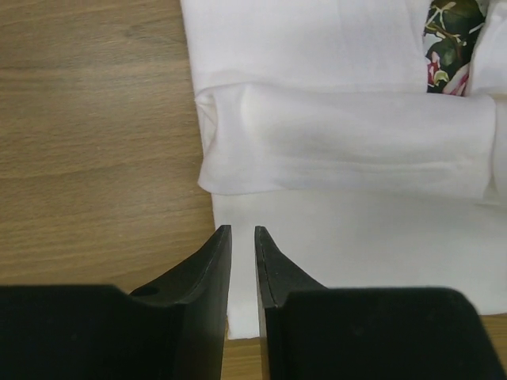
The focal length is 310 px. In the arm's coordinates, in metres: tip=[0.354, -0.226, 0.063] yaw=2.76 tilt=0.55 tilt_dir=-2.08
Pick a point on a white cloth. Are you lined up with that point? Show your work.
White cloth: pixel (280, 138)
Where the gripper would land: (239, 203)
Gap right in the image ~ 0.021 m
Gap up in the image ~ 0.042 m
Image right, in the arm's axes = (cos(yaw), sin(yaw)) = (cos(2.76), sin(2.76)) = (-0.928, 0.372)
Image up, in the arm's axes = (-sin(yaw), cos(yaw)) = (-0.372, -0.928)
Move = gap right * image right + gap up * image up = 0.021 * (-0.928, 0.372) + 0.042 * (-0.372, -0.928) = (-0.035, -0.031) m
Target = tip + move = (0.354, -0.226) + (-0.035, -0.031) = (0.319, -0.257) m
Length of the move = sqrt((-0.035)**2 + (-0.031)**2) = 0.047 m
Lined up (within 0.02 m)? 0.047 >= 0.02, so no
